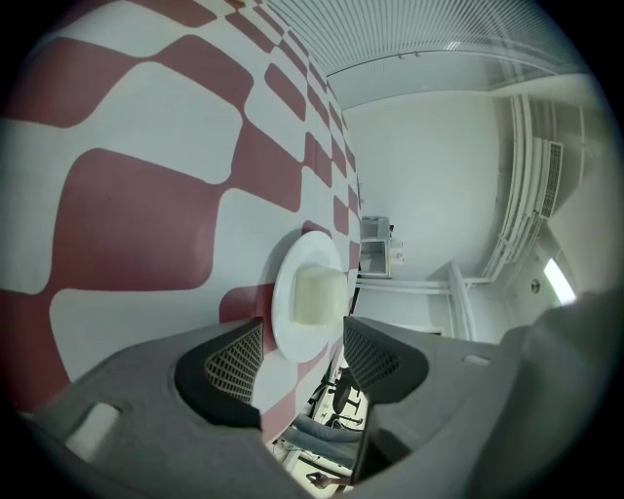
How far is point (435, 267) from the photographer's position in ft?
8.097

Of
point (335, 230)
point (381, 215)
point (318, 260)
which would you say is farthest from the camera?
point (381, 215)

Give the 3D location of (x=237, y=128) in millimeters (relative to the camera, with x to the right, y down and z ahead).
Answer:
(-52, -89, 84)

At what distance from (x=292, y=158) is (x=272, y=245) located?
0.321ft

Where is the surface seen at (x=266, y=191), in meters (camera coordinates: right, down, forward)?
(-0.034, -0.047, 0.113)

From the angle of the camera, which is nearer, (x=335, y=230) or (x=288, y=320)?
(x=288, y=320)

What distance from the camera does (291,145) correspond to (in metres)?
0.141

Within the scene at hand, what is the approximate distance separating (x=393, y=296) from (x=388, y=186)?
2.174 metres

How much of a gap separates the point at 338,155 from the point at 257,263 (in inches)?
11.54

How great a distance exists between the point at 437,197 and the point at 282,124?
105.58 inches

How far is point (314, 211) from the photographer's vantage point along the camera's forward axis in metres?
0.181

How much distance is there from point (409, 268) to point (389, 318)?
3.705 ft

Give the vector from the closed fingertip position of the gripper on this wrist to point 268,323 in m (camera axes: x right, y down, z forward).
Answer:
(-0.041, 0.009, 0.002)

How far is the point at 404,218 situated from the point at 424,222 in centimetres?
36.5

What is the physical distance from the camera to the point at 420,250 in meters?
2.423

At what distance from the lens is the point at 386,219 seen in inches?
91.01

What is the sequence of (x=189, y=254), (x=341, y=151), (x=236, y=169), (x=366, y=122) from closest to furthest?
(x=189, y=254)
(x=236, y=169)
(x=341, y=151)
(x=366, y=122)

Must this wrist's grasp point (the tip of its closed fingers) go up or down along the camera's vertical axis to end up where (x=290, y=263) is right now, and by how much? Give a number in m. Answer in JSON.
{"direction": "up", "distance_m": 0.040}

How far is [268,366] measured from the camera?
107mm

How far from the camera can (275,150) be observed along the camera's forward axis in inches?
4.76

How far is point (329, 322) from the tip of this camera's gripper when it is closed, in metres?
0.034

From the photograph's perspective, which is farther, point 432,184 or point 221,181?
point 432,184

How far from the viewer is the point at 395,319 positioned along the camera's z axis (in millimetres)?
2407

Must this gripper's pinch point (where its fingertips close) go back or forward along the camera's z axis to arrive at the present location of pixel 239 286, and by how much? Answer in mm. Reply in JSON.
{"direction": "back", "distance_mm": 20}

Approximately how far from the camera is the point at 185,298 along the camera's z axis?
0.060m

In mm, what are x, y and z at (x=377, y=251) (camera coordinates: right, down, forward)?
(1446, 70, 2896)

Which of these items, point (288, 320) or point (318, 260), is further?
point (318, 260)
